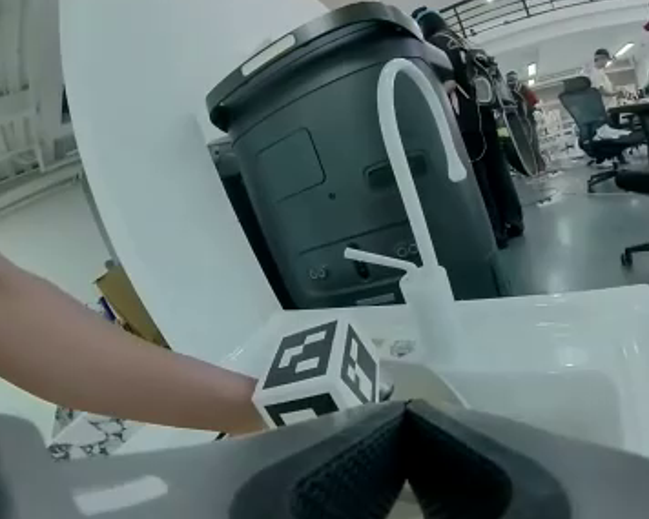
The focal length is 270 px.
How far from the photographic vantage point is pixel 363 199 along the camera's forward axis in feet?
1.777

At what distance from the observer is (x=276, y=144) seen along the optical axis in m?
0.587

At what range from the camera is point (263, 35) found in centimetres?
170.2

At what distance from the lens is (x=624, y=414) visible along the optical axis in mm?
121

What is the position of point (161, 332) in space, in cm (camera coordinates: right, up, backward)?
(-31.5, -13.3, -51.2)

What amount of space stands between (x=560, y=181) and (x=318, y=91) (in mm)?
3146

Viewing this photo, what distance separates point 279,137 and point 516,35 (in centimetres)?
540.9

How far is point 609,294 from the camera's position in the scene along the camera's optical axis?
0.213 metres

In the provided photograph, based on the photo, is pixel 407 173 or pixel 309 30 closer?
pixel 407 173

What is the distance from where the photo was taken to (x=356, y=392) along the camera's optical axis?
0.167 meters

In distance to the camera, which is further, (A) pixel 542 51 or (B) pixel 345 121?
(A) pixel 542 51

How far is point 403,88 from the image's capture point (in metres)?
0.452

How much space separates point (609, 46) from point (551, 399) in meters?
5.958

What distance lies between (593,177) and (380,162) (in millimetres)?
2754

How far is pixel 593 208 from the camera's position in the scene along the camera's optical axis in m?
1.386

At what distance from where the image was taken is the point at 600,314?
0.206 m

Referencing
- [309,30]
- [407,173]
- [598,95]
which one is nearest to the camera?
[407,173]

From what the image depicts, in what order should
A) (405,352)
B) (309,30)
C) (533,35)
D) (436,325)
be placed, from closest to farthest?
1. (436,325)
2. (405,352)
3. (309,30)
4. (533,35)

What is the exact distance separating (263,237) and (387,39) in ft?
1.780

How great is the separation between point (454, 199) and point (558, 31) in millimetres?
5488

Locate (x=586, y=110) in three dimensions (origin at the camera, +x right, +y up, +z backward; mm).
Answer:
(2193, 1406, -1541)

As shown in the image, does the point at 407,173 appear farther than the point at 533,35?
No

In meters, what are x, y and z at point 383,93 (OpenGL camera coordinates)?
(0.047, 0.153, -0.228)
